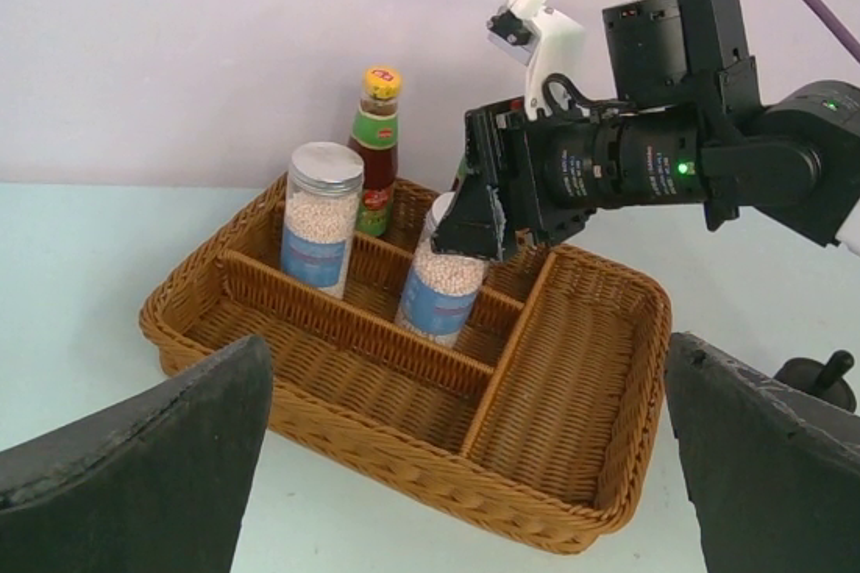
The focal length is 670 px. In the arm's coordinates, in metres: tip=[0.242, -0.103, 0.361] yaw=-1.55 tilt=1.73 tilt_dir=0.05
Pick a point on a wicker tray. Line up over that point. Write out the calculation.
Wicker tray: at (501, 425)
Going straight down, the gripper lands: below the picture
Error right in the picture ≈ 0.099 m
Error up in the picture ≈ 0.235 m
Picture right, in the arm's axes = (cos(yaw), sin(yaw)) = (cos(-1.55), sin(-1.55)) = (0.021, -1.000)
Picture up, in the arm's axes = (-sin(yaw), cos(yaw)) = (1.000, 0.021)
Move = error right × picture right + error up × picture up = 0.099 × (0.021, -1.000) + 0.235 × (1.000, 0.021) = (0.237, -0.094) m
Goal = tip + move = (0.242, -0.103) + (0.237, -0.094) = (0.479, -0.197) m
Distance to move = √(0.237² + (-0.094)²) = 0.255 m
Lined up before moving (within 0.02 m)? 0.255 ≥ 0.02, so no
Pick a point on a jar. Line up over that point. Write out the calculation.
Jar: at (326, 167)
Going straight down, the gripper lands: below the picture
Error right in the picture ≈ -0.073 m
Error up in the picture ≈ 0.346 m
Picture right, in the arm's axes = (cos(yaw), sin(yaw)) = (cos(-1.55), sin(-1.55)) = (0.021, -1.000)
Picture up, in the arm's axes = (-sin(yaw), cos(yaw)) = (1.000, 0.021)
Move = error right × picture right + error up × picture up = -0.073 × (0.021, -1.000) + 0.346 × (1.000, 0.021) = (0.344, 0.080) m
Goal = tip + move = (0.242, -0.103) + (0.344, 0.080) = (0.586, -0.023) m
Distance to move = √(0.344² + 0.080²) = 0.353 m
Lined up before moving (within 0.02 m)? 0.353 ≥ 0.02, so no
